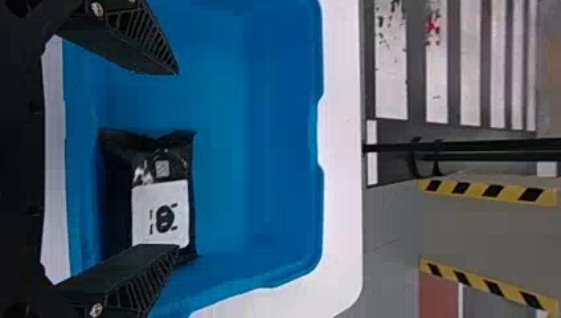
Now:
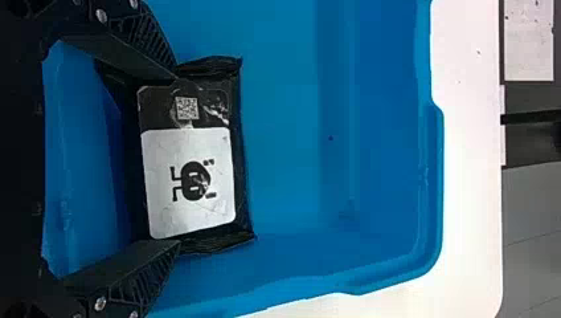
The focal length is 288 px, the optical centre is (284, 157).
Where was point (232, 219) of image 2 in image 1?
[186, 244]
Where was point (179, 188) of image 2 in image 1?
[154, 225]
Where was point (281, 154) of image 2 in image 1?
[218, 194]
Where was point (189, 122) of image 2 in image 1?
[163, 178]
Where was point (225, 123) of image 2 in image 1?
[185, 177]
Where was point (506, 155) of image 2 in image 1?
[377, 175]
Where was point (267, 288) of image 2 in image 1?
[216, 288]
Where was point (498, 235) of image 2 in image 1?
[359, 242]
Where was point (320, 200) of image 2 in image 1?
[245, 226]
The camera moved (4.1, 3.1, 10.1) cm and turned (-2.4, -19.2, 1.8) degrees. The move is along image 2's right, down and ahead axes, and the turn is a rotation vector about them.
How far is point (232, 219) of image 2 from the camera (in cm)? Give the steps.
In image 1: (186, 244)
Lens distortion: small
Corrected for the turn = (186, 244) rotated by (2.4, 19.2, -1.8) degrees = (289, 228)
Parallax in x = 289 - 232 = 57 px
Pixels from centre = 289 - 284 = 5 px
Depth = (focal length · move right - pixels from centre · move ahead) / parallax = (288 · 4.1 - 5 · 10.1) / 57 = (1180.8 - 50.5) / 57 = 1130.3 / 57 = 19.8 cm
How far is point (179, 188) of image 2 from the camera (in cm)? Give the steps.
In image 1: (154, 225)
Lens distortion: small
Corrected for the turn = (154, 225) rotated by (2.4, 19.2, -1.8) degrees = (261, 209)
Parallax in x = 261 - 179 = 82 px
Pixels from centre = 261 - 284 = -23 px
Depth = (focal length · move right - pixels from centre · move ahead) / parallax = (288 · 4.1 - (-23) · 10.1) / 82 = (1180.8 - (-232.3)) / 82 = 1413.1 / 82 = 17.2 cm
